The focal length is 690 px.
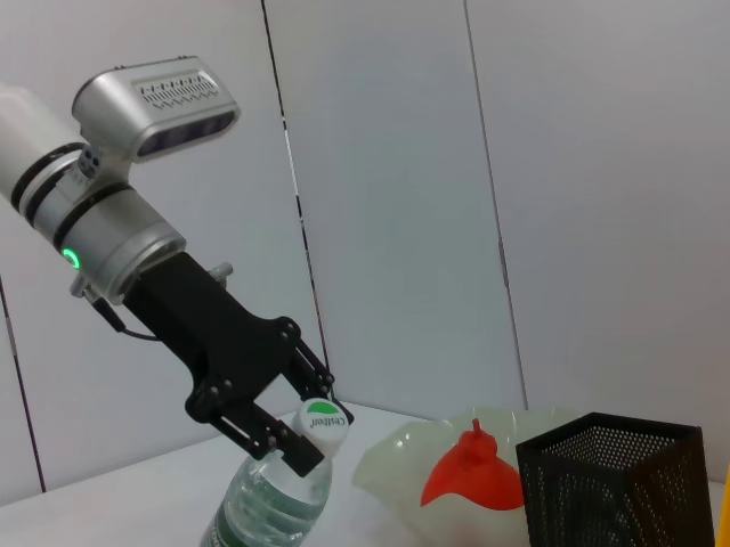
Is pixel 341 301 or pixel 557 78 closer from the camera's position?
pixel 557 78

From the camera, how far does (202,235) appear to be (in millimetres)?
950

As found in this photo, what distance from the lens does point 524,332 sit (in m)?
0.703

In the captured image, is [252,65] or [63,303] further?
[252,65]

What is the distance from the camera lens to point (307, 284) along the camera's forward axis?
1.037 meters

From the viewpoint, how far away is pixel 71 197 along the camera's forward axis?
1.253ft

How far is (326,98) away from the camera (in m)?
0.918

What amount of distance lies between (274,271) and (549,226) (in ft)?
1.558

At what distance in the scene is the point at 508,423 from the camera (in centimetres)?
64.2

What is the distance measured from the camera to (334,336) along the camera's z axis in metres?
1.019

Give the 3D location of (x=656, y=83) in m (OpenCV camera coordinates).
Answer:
(0.219, -0.148, 0.537)

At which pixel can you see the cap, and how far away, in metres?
(325, 421), 0.423 metres

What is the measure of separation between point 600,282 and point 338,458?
35.1 centimetres

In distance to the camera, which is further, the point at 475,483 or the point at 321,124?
the point at 321,124

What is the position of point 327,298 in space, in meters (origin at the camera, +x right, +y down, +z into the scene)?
(-0.066, 0.034, 1.017)

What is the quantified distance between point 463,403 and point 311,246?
0.356m

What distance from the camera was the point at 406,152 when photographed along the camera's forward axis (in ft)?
2.637

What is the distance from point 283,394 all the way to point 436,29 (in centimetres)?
55.6
